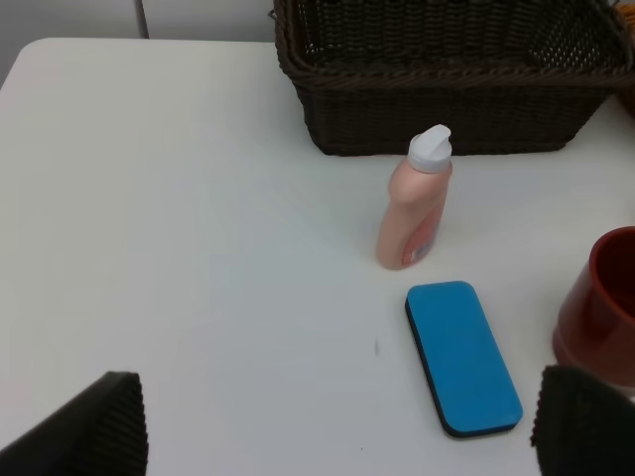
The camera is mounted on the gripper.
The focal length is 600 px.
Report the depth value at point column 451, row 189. Roughly 21.4 inches from the viewpoint.
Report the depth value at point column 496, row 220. Roughly 20.6 inches from the viewpoint.
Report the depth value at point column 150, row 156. Roughly 21.3 inches from the viewpoint.
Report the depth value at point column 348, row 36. Roughly 25.4 inches from the viewpoint.
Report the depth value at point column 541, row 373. Roughly 16.9 inches from the viewpoint.
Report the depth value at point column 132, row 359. Roughly 16.2 inches from the viewpoint.
